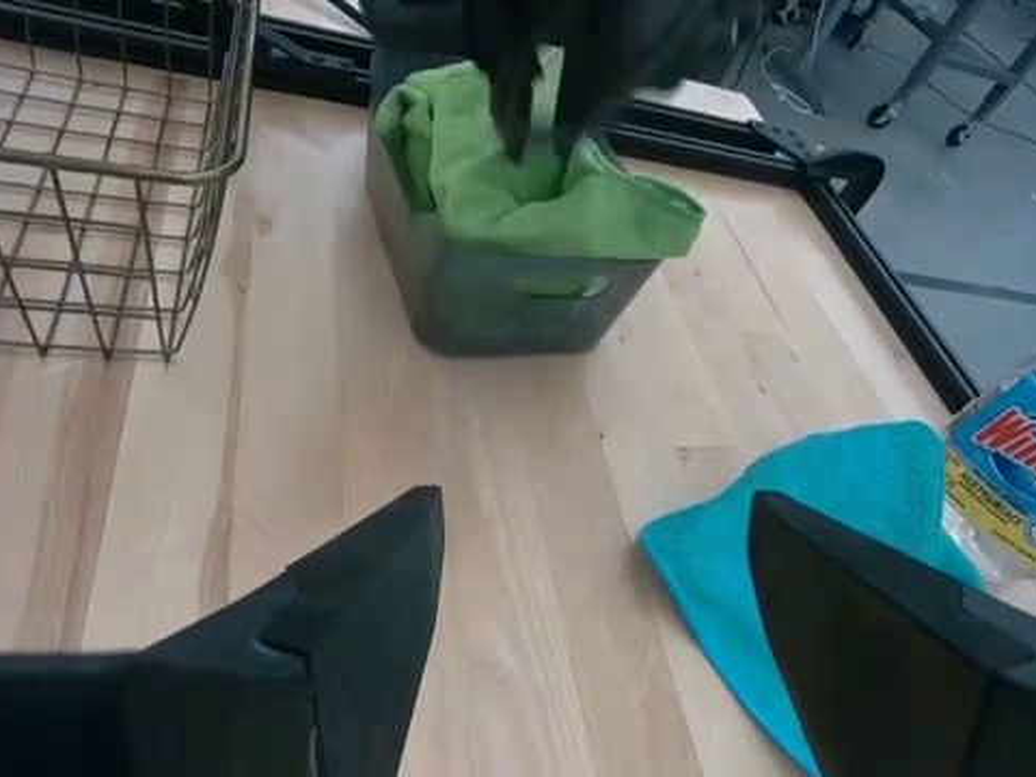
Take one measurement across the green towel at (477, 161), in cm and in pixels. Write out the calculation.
Real size ≈ 15.1 cm
Opposite edges: (382, 104), (639, 258)
Size in pixels = √((639 − 382)² + (258 − 104)²) = 300 px
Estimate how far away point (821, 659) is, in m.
0.084
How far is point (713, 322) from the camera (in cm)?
49.3
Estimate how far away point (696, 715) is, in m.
0.307
